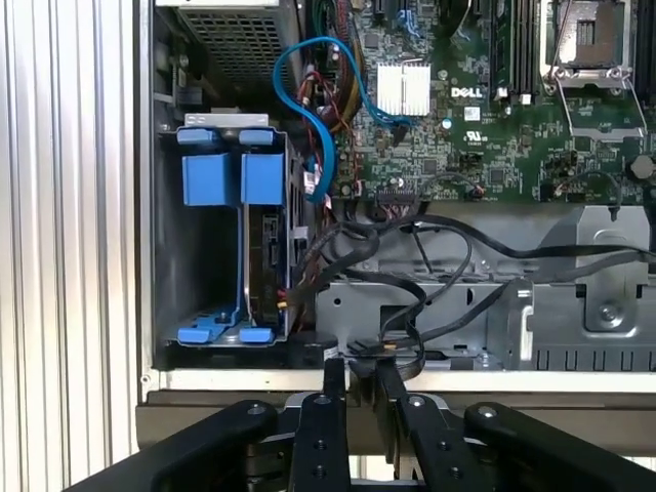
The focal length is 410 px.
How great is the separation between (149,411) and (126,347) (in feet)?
0.639

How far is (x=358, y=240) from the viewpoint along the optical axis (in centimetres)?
35.9

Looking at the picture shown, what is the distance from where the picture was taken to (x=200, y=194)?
0.212 m

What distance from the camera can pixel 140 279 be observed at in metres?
0.204

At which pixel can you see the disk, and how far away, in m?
[269, 255], 0.219 m

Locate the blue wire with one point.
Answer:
[320, 129]

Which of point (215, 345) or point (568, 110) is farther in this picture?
point (568, 110)

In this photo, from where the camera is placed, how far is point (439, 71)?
344 mm

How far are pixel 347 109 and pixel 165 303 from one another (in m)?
0.180

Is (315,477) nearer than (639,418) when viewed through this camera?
Yes

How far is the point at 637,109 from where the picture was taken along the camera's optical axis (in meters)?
0.345

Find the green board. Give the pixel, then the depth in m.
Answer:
(461, 112), 0.346 m

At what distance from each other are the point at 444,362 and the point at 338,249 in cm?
15.3

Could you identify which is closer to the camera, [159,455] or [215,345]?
[159,455]

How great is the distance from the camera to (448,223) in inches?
13.96

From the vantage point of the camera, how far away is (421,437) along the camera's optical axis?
9.3cm

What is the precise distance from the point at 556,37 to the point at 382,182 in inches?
7.59

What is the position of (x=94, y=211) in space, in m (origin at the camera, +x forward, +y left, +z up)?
(0.367, 0.212, 0.036)

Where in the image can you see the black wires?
(410,255)

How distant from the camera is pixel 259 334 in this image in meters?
0.210

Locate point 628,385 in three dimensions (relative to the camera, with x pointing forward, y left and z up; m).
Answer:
(0.205, -0.154, -0.069)
